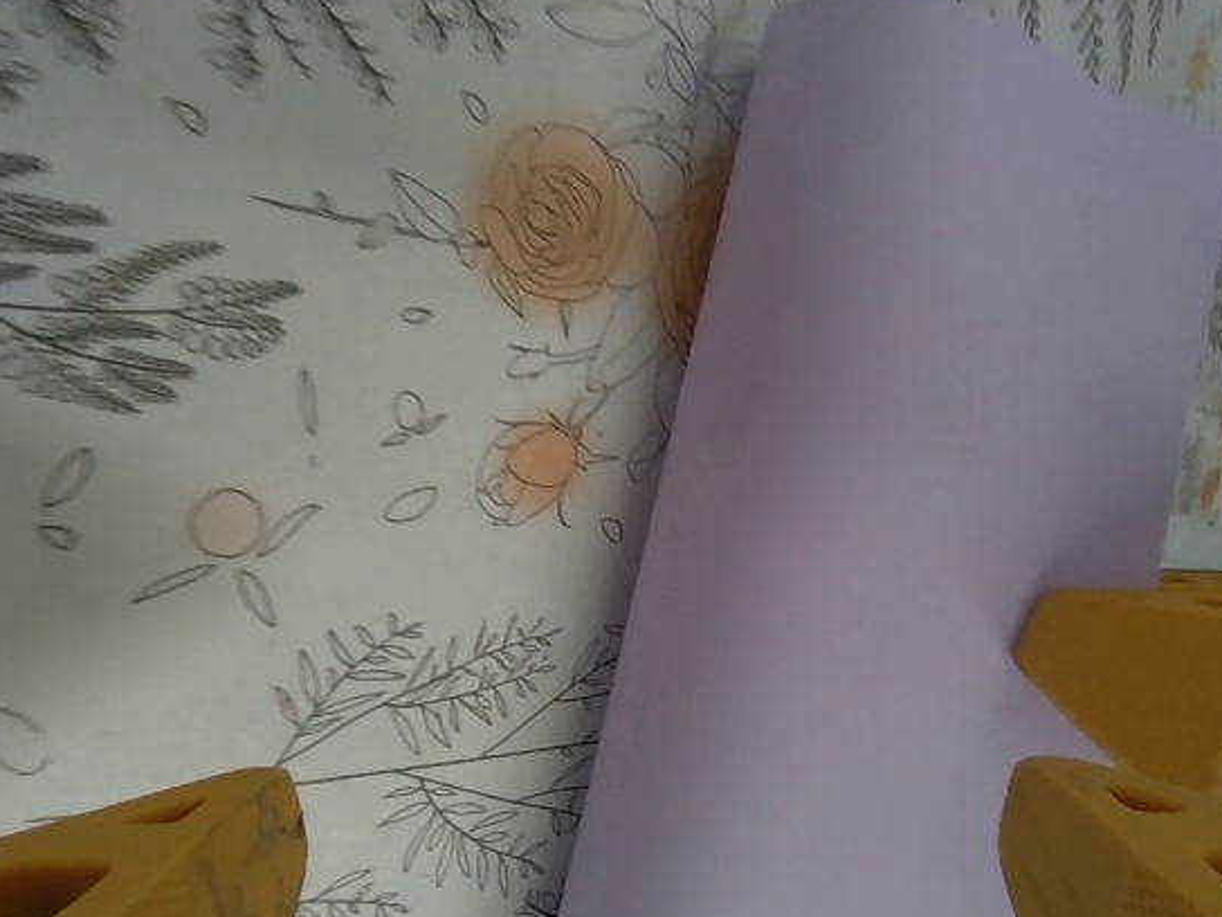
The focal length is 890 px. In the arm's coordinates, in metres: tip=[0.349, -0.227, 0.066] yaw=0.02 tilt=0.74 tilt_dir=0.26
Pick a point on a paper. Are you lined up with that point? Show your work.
Paper: pixel (949, 342)
Spot straight below the gripper: (404, 635)
Offset right in the picture ~ 0.071 m
Offset up in the picture ~ 0.042 m
Picture right, in the arm's axes = (cos(yaw), sin(yaw)) = (cos(0.02), sin(0.02)) = (1.000, 0.020)
Picture up, in the arm's axes = (-sin(yaw), cos(yaw)) = (-0.020, 1.000)
Move = offset right * picture right + offset up * picture up = 0.071 * (1.000, 0.020) + 0.042 * (-0.020, 1.000) = (0.070, 0.043) m
New position = tip + move = (0.349, -0.227) + (0.070, 0.043) = (0.419, -0.184) m
Distance to move = sqrt(0.070**2 + 0.043**2) = 0.082 m
Lined up (within 0.02 m)? 0.082 >= 0.02, so no
